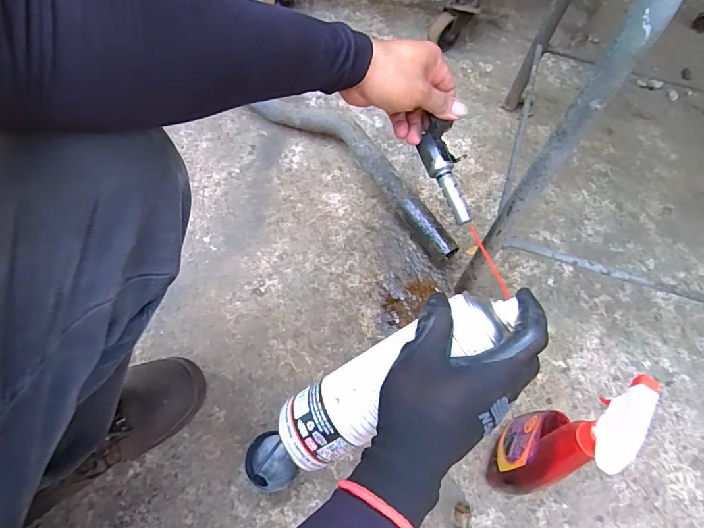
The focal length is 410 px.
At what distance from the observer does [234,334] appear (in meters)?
0.604

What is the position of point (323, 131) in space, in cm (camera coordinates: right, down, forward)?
(-5.2, -24.5, 76.5)

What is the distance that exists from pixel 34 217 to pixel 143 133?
8.0 centimetres

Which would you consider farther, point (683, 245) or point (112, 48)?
point (683, 245)

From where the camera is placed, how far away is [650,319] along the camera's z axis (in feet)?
2.134

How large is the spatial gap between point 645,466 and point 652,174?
0.537 metres

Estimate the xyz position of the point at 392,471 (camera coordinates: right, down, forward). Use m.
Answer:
(0.025, 0.127, 0.254)

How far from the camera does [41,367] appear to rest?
261 mm

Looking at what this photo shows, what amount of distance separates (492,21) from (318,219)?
643 mm

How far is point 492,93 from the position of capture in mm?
871

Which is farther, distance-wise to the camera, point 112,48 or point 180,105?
point 180,105

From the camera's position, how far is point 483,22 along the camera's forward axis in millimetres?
930

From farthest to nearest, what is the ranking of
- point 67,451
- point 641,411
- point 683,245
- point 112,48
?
point 683,245
point 67,451
point 641,411
point 112,48

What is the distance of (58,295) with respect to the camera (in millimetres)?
255

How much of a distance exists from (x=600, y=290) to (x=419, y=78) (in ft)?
1.642

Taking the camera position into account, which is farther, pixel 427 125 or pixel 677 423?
pixel 677 423

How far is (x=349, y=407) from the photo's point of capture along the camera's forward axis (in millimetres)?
333

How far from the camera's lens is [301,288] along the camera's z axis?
2.108 ft

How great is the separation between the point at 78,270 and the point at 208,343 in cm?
35.9

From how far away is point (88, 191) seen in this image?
0.246 m

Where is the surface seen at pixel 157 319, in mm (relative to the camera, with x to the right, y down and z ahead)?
(-284, 81, 603)

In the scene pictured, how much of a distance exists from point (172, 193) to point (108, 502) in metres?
0.432

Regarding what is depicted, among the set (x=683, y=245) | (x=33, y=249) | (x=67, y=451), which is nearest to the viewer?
(x=33, y=249)
